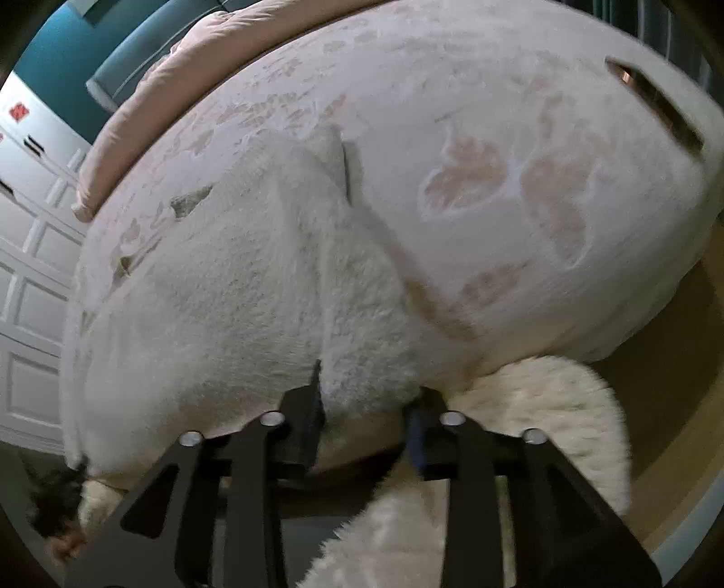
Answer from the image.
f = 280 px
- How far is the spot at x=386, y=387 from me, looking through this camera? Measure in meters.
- About 0.090m from the camera.
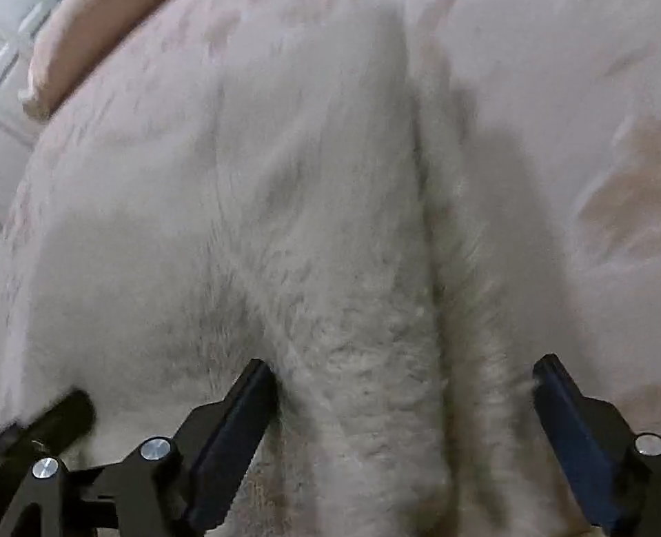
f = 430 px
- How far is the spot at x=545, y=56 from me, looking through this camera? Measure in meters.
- About 0.157m from the camera.
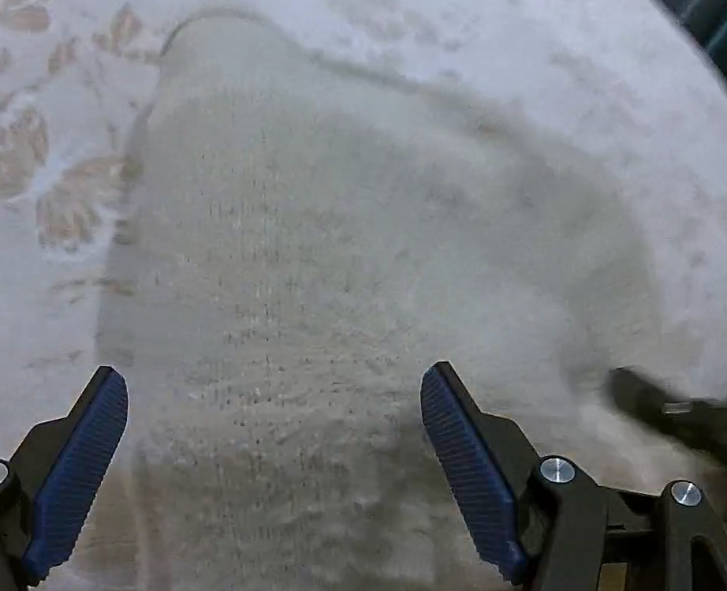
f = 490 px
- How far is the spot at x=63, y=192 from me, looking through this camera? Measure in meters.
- About 0.210m from the camera.
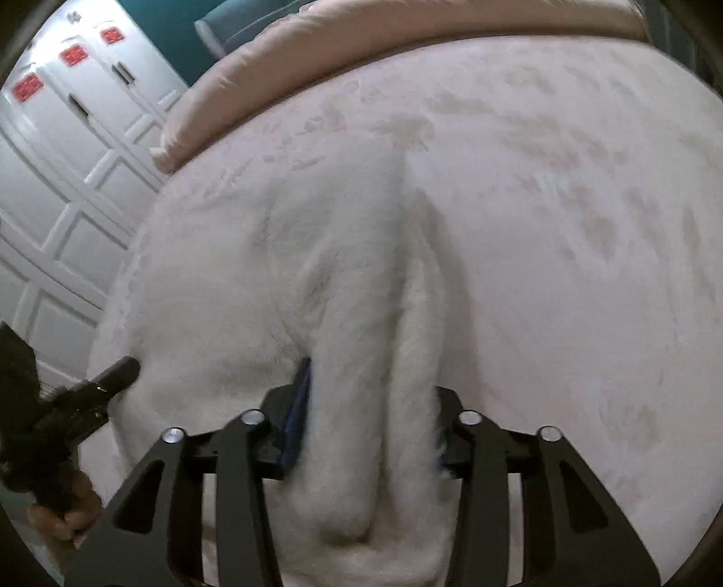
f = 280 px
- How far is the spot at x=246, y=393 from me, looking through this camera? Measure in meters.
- About 0.151m from the camera.
